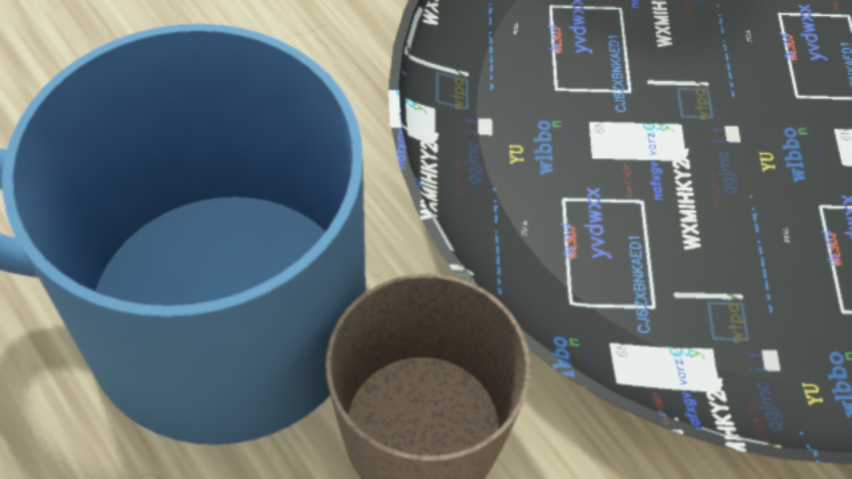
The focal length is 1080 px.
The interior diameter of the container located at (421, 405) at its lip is 4.8 centimeters.
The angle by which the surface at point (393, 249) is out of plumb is 90°.
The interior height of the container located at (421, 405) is 4.3 centimeters.
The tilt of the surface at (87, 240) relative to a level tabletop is 90°.
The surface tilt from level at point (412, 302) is 87°.
